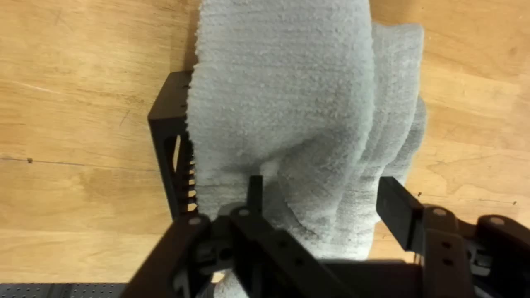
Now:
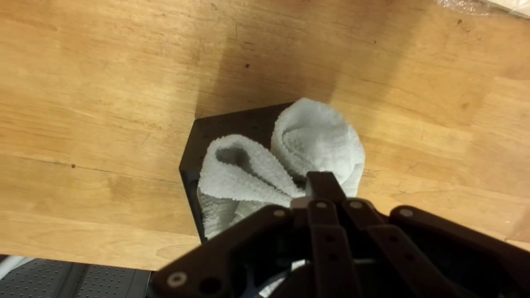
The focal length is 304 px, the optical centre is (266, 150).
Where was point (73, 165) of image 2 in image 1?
[29, 160]
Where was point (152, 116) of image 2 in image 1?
[129, 86]
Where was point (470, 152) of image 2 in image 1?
[516, 109]
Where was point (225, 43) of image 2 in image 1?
out of view
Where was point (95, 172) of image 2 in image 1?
[61, 166]
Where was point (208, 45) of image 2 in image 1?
out of view
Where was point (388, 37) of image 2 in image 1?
out of view
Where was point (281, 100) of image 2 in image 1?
hidden
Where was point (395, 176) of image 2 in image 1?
[431, 144]
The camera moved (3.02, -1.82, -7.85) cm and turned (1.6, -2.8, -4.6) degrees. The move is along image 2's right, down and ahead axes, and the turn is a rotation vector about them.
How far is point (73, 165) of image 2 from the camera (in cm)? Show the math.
Same point in image 1: (29, 160)
Lens distortion: small
Without the rotation = (29, 160) rotated by (-1.6, 2.8, 4.6) degrees = (52, 150)
Parallax in x = 52 - 73 = -21 px
Pixels from centre = 52 - 266 = -214 px
Depth = (focal length * move right - pixels from centre * move ahead) / parallax = (304 * 3.02 - (-214) * (-7.85)) / (-21) = (918.08 - 1679.9) / (-21) = -761.82 / (-21) = 36.3 cm
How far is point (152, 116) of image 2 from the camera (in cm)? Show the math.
Same point in image 1: (129, 86)
Lens distortion: small
Without the rotation = (129, 86) rotated by (-1.6, 2.8, 4.6) degrees = (152, 86)
Parallax in y = 86 - 116 = -30 px
Pixels from centre = 86 - 150 = -64 px
Depth = (focal length * move down - pixels from centre * move ahead) / parallax = (304 * (-1.82) - (-64) * (-7.85)) / (-30) = (-553.28 - 502.4) / (-30) = -1055.68 / (-30) = 35.2 cm
